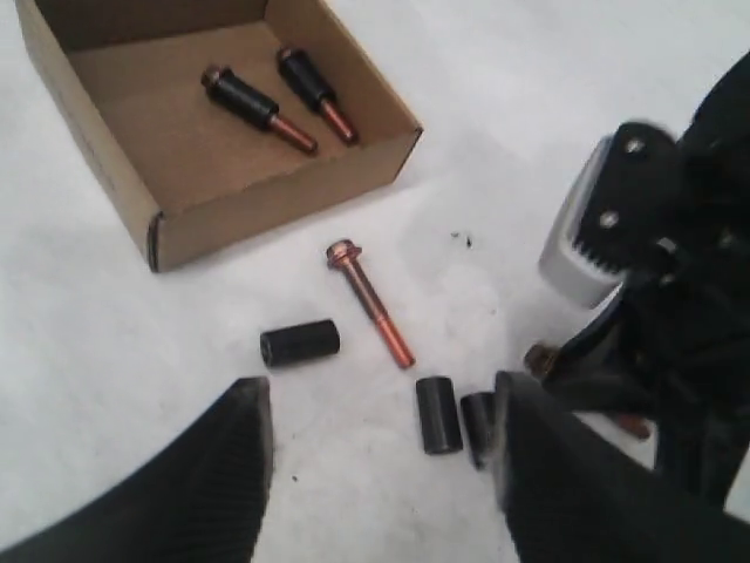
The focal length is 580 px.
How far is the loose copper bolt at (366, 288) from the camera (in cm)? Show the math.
Actual size ≈ 7.1 cm
Endpoints: (334, 242), (415, 359)
Size in the image = √((415 − 334)² + (359 − 242)²) = 142 px
Depth = focal length × actual size ÷ size in the image = 580 × 7.1 ÷ 142 = 29.0 cm
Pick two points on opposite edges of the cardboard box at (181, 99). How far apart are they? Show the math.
Actual size ≈ 15.2 cm
Endpoints: (77, 141), (350, 34)
Size in the image = √((350 − 77)² + (141 − 34)²) = 293 px
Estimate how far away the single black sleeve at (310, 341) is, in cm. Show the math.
Actual size ≈ 3.6 cm
Endpoints: (260, 352), (339, 335)
Size in the image = √((339 − 260)² + (352 − 335)²) = 81 px
Depth = focal length × actual size ÷ size in the image = 580 × 3.6 ÷ 81 = 25.8 cm
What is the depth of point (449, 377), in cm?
28.6
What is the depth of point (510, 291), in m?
0.324
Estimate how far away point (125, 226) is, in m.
0.272
